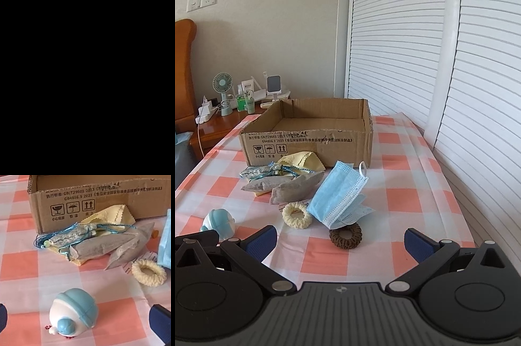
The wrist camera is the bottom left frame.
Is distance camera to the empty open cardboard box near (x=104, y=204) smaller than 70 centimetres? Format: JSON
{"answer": true}

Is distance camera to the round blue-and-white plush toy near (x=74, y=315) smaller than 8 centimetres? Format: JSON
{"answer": false}

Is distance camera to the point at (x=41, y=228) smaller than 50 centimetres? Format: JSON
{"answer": true}

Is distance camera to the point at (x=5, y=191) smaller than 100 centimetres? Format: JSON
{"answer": true}

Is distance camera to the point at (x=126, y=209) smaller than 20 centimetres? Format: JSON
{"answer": false}

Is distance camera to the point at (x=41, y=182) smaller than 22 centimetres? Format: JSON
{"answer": false}

